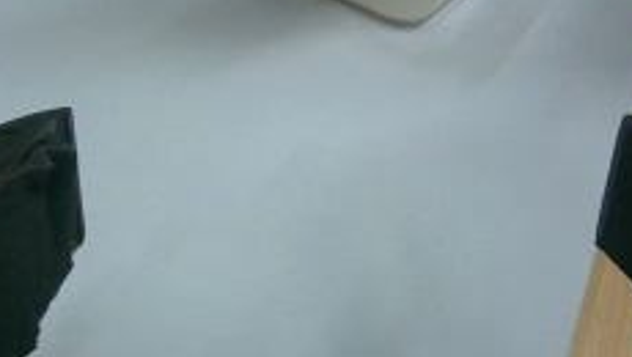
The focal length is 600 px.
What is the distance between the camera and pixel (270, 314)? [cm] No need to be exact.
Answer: 21 cm.
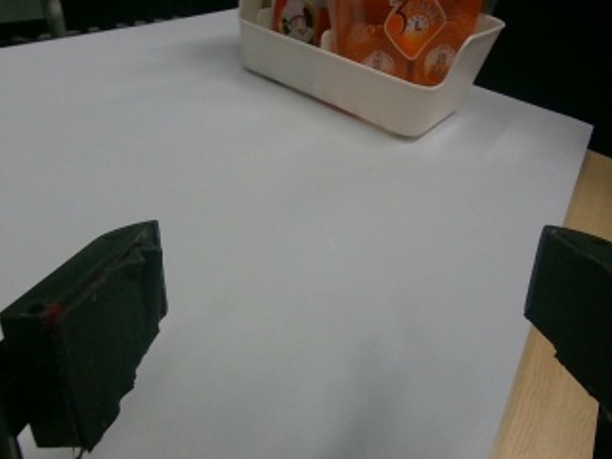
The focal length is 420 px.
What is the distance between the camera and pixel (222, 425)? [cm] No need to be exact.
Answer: 16 cm.
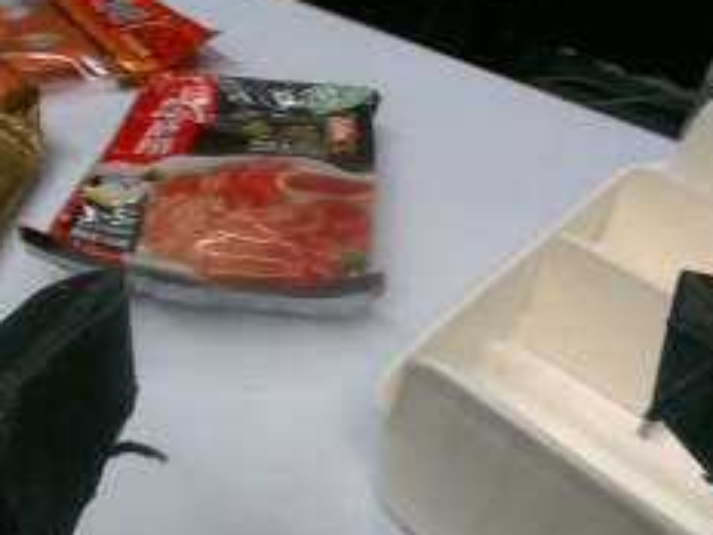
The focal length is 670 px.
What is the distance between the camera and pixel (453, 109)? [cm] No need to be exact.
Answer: 48 cm.
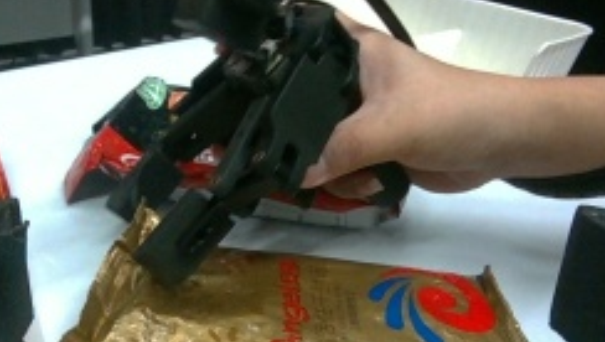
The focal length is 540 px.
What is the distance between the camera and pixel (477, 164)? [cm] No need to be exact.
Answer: 27 cm.
